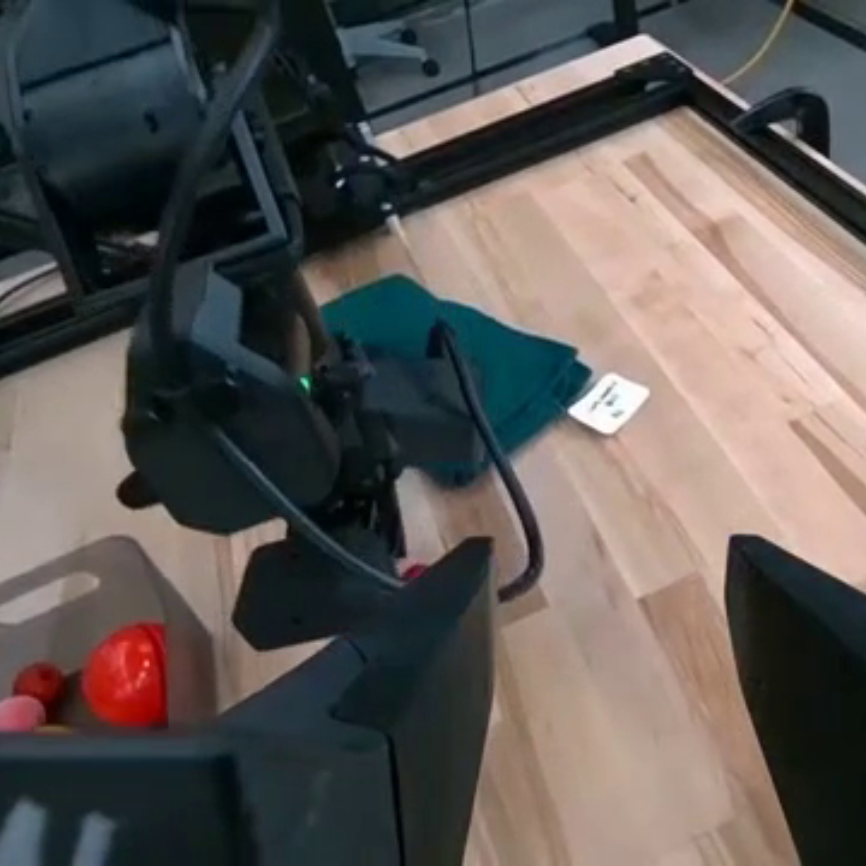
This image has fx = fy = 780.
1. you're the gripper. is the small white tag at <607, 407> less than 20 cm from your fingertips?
nope
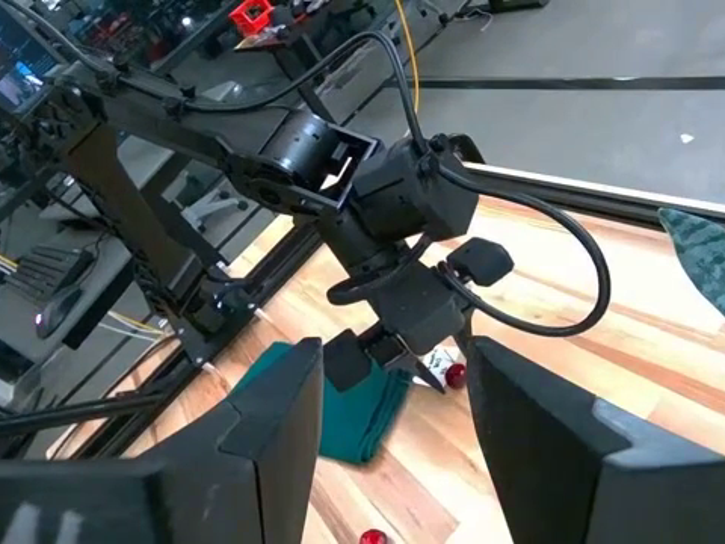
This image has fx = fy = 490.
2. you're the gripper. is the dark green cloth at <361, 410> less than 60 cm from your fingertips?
yep
